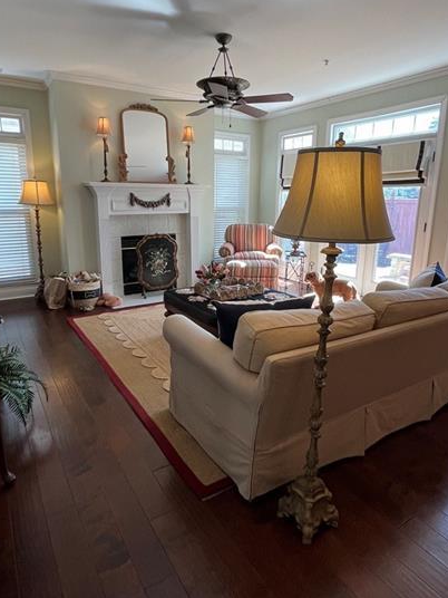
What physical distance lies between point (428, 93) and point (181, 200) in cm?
338

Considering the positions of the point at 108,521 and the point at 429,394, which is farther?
the point at 429,394

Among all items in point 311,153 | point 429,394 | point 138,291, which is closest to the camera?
point 311,153

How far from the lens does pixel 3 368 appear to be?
2336mm

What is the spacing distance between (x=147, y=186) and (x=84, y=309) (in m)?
1.84

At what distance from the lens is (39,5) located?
271cm

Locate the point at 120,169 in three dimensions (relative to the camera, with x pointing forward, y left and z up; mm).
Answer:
(4893, 1396, 1769)

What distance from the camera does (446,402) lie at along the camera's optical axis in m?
2.64

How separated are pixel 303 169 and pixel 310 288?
185 inches

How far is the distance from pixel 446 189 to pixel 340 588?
4.21 m

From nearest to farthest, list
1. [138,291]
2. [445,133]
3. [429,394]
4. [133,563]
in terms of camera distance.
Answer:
[133,563] < [429,394] < [445,133] < [138,291]

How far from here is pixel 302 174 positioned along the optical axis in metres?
1.34

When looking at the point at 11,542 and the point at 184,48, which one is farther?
the point at 184,48

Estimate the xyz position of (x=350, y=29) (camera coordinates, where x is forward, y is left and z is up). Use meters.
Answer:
(3.10, -1.10, 2.35)

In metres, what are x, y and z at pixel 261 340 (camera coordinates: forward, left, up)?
(1.62, -0.16, -0.17)

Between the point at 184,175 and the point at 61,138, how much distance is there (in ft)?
5.64

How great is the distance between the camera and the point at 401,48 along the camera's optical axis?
350 cm

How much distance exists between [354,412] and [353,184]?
1.31 metres

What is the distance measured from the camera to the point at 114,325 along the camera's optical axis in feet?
13.6

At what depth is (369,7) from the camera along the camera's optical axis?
2.71 meters

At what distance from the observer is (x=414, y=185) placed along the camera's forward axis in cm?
457

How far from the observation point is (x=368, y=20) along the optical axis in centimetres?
293

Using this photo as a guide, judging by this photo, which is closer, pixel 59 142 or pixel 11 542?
pixel 11 542
